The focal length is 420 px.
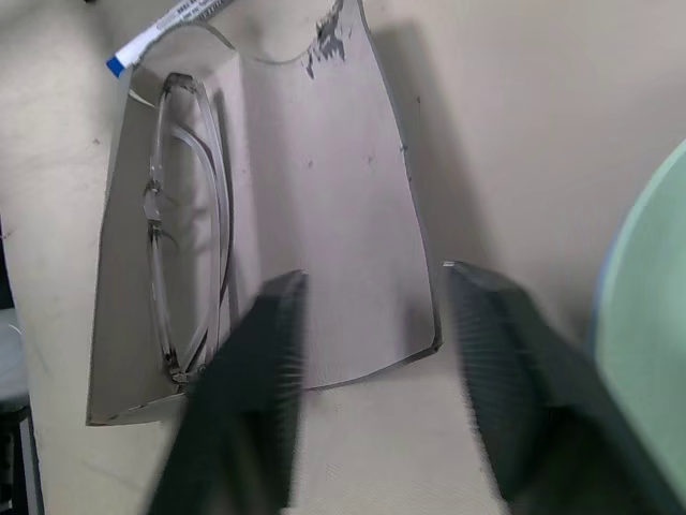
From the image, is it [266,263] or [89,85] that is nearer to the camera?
[266,263]

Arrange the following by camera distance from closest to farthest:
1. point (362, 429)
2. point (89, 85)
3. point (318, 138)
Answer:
point (362, 429) → point (318, 138) → point (89, 85)

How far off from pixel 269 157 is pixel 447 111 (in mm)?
75

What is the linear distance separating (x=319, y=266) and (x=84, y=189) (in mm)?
155

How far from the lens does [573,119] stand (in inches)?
5.80

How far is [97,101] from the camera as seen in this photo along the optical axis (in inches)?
9.75

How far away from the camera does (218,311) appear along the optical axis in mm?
165

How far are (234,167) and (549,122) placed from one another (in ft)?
0.412

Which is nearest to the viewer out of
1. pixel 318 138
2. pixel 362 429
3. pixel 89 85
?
pixel 362 429

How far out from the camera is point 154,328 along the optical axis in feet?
0.578

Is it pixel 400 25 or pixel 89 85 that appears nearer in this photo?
pixel 400 25

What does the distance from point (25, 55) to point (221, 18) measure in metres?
0.161

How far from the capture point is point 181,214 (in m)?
0.185

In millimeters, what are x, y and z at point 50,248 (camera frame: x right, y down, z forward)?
(-150, -4, 220)

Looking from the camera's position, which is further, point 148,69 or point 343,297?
point 148,69

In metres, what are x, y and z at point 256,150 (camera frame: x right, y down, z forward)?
(-0.035, -0.046, 0.184)

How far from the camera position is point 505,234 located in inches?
5.54

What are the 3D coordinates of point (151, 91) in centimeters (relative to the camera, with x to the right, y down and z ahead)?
(-8.6, -7.6, 19.4)

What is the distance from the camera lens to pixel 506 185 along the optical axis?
0.147 metres

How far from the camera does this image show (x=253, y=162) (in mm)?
183

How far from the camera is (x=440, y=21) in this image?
0.182m

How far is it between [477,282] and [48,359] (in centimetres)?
19.5

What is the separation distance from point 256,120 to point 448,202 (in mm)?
94
